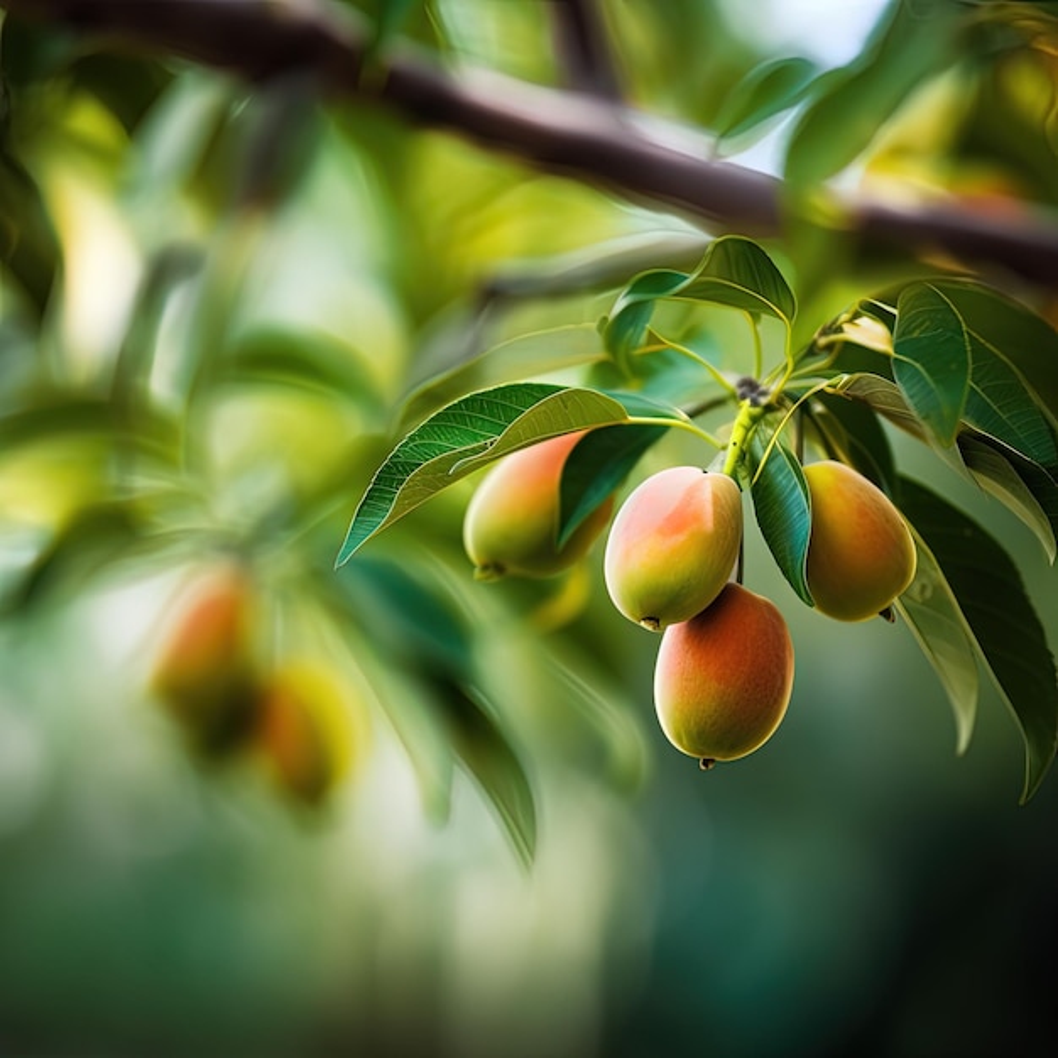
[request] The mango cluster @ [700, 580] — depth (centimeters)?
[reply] about 94.2 cm
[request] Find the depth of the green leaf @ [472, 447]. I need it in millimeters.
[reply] about 919 mm
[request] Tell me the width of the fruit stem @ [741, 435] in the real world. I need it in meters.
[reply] about 0.009 m
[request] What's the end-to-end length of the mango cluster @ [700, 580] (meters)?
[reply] about 0.208 m
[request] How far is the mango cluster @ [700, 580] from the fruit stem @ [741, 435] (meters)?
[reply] about 0.104 m
